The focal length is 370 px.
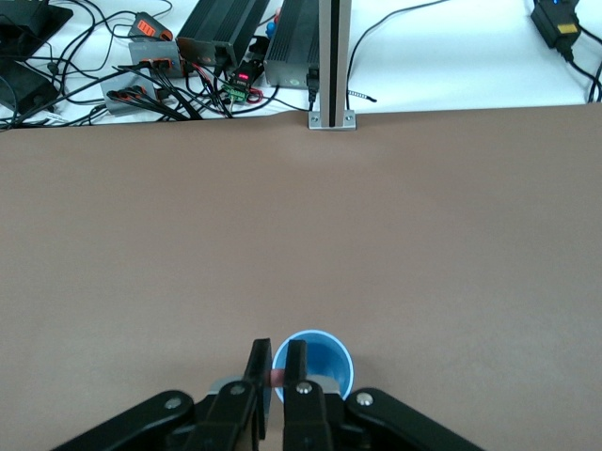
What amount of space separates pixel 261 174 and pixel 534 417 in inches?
18.93

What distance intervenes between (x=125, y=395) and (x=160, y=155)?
14.54 inches

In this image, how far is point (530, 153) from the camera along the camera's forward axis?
1.895 feet

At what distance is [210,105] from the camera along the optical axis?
666mm

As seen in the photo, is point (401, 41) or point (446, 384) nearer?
point (446, 384)

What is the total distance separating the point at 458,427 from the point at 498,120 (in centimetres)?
48.1

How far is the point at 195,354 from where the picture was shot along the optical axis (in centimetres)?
45.9

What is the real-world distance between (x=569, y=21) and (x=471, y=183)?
429mm

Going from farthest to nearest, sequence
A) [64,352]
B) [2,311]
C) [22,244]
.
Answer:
1. [22,244]
2. [2,311]
3. [64,352]

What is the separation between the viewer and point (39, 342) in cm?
47.4

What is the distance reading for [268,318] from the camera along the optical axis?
1.566ft

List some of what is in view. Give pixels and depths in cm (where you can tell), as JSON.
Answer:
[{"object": "chopstick", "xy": [280, 378]}, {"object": "blue cup", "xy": [320, 358], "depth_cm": 38.9}]

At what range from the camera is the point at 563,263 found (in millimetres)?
493

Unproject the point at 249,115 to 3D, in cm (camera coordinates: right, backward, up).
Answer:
(-9.6, -65.4, 20.2)

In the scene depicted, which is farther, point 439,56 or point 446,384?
point 439,56

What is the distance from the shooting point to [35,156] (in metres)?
0.625

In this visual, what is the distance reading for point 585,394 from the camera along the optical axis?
0.419 m

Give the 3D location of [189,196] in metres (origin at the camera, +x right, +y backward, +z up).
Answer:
(-0.179, -0.571, 0.047)
